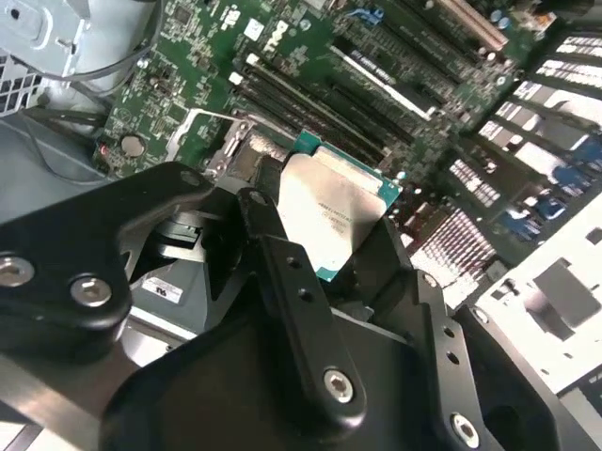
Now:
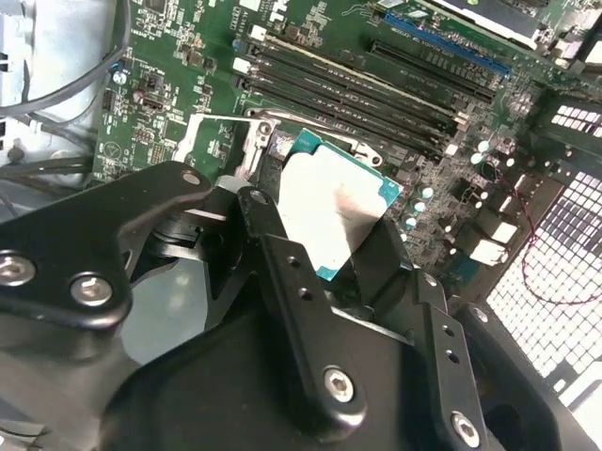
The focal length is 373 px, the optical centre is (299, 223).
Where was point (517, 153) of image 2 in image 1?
[426, 185]
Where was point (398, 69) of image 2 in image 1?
[350, 105]
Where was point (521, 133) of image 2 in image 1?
[431, 172]
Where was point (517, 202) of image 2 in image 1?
[418, 221]
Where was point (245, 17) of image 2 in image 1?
[246, 43]
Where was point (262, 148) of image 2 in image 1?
[240, 140]
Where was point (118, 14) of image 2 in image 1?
[152, 18]
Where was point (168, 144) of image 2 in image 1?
[169, 120]
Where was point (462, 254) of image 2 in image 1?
hidden
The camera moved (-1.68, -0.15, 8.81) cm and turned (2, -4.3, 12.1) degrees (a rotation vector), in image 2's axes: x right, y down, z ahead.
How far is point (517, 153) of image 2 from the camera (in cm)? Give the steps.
Match in image 1: (426, 185)
Lens distortion: small
Without the rotation = (426, 185) rotated by (-2, 4.3, -12.1) degrees = (447, 168)
Disparity in x = 447 − 517 = -70 px
Pixels from centre = 447 − 299 = 148 px
Depth = (focal length × move right − pixels from centre × move ahead) / disparity = (373 × (-1.68) − 148 × 8.81) / (-70) = (-626.64 − 1303.88) / (-70) = -1930.52 / (-70) = 27.6 cm
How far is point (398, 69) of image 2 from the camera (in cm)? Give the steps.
Match in image 1: (350, 105)
Lens distortion: small
Without the rotation = (350, 105) rotated by (-2, 4.3, -12.1) degrees = (353, 107)
Disparity in x = 353 − 398 = -45 px
Pixels from centre = 353 − 299 = 54 px
Depth = (focal length × move right − pixels from centre × move ahead) / disparity = (373 × (-1.68) − 54 × 8.81) / (-45) = (-626.64 − 475.74) / (-45) = -1102.38 / (-45) = 24.5 cm
